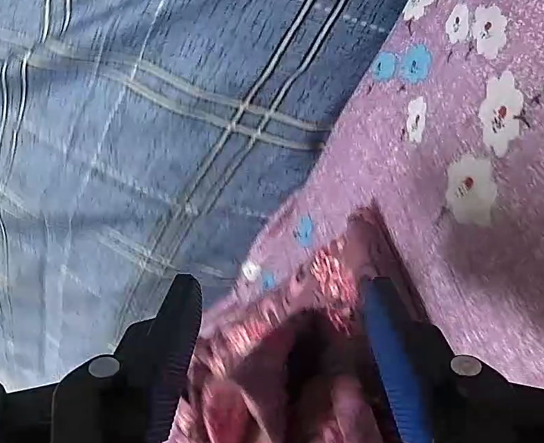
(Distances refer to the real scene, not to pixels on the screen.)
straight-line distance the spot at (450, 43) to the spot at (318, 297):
0.136 m
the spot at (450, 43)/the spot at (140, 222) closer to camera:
The spot at (450, 43)
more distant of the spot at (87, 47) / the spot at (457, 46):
The spot at (87, 47)
